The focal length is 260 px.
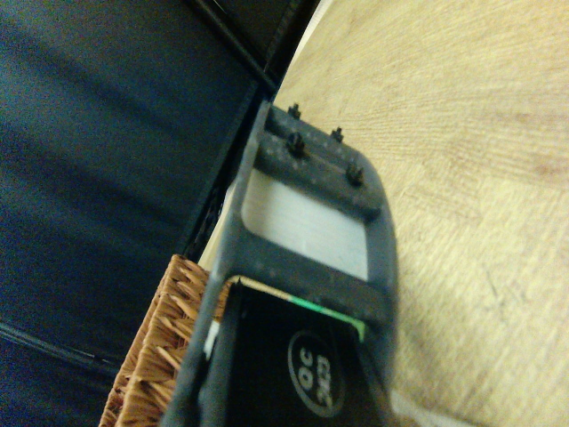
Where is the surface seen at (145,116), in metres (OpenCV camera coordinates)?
(-0.271, -0.183, 0.631)

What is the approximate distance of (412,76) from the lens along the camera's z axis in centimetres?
17.7

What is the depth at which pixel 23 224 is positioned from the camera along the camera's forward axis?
0.56 metres

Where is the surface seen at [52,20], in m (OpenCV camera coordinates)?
(-0.436, -0.368, 0.547)

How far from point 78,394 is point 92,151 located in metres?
0.57

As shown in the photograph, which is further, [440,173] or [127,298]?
[127,298]

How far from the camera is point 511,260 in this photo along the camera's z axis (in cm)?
7.8

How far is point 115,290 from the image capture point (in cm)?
62.4

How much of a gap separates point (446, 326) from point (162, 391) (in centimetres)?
14.7

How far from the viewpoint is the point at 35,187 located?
1.854 ft

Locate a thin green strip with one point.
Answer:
(332, 313)

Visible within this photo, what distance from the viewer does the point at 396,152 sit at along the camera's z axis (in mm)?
153

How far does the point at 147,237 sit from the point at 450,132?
0.66m

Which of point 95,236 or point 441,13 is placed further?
point 95,236

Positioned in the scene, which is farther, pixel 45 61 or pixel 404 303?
pixel 45 61

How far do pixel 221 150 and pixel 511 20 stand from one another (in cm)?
62.5

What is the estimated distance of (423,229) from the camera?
0.11 m

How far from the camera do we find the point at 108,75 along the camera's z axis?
594mm
